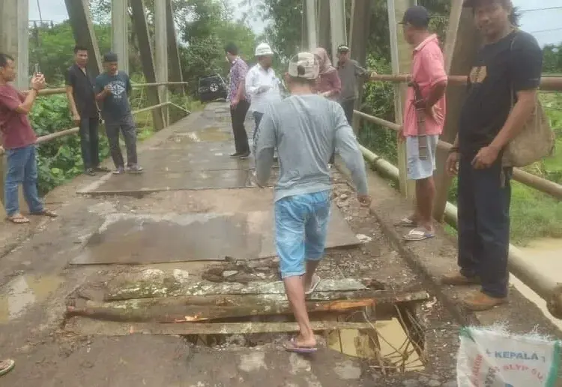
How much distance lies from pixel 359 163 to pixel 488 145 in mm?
608

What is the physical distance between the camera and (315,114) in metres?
2.57

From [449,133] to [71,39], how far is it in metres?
19.3

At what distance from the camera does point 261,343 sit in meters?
2.75

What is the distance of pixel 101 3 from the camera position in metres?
25.1

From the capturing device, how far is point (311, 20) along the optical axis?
11242 mm

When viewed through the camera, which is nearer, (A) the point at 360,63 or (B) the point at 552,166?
(A) the point at 360,63

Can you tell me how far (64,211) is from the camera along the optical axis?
4.90 metres

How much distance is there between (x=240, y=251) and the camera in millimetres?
3854

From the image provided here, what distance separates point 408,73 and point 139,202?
276cm

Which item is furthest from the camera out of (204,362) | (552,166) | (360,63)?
(552,166)

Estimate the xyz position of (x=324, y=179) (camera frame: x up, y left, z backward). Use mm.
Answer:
(68, -214, -2668)

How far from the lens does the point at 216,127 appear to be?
11727mm

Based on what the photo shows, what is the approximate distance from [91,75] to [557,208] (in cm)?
829

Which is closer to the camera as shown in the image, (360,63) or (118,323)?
(118,323)

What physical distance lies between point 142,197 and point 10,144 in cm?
138

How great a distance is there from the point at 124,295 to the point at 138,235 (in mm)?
1151

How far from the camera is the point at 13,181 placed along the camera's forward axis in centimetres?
446

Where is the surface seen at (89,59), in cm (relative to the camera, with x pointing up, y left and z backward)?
(188, 269, -767)

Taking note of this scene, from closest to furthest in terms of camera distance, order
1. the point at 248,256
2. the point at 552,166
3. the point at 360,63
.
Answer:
the point at 248,256 → the point at 360,63 → the point at 552,166

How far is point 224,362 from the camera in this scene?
8.17 feet

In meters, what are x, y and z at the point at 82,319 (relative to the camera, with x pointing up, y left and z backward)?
(-0.68, 1.08, -2.96)

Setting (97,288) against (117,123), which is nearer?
(97,288)
